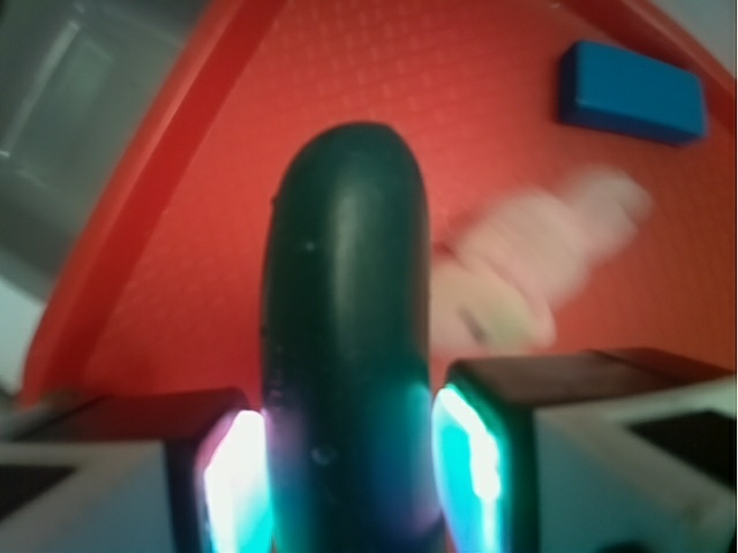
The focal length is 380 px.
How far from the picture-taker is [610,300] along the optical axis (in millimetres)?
157

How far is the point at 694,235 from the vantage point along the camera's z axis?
15.8cm

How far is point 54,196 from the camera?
0.570 feet

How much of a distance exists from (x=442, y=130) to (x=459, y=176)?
21 mm

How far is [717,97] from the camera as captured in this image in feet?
0.495

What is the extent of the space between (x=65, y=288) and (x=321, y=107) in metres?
0.133

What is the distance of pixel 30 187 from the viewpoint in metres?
0.174

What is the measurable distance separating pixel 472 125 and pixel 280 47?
0.090 meters

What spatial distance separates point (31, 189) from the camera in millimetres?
174

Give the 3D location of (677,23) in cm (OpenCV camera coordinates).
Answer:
(14.4, -11.4, 14.4)

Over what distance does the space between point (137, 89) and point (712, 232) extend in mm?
276

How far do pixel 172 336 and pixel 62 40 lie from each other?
162mm

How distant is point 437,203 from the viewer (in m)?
0.160

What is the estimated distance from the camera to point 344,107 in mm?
162

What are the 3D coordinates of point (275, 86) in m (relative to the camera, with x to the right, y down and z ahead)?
(-0.033, -0.085, 0.163)

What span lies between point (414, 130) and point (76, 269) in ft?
0.505

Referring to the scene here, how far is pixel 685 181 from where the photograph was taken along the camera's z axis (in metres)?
0.158

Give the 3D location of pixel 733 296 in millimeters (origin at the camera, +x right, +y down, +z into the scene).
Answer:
(178, 7, 158)
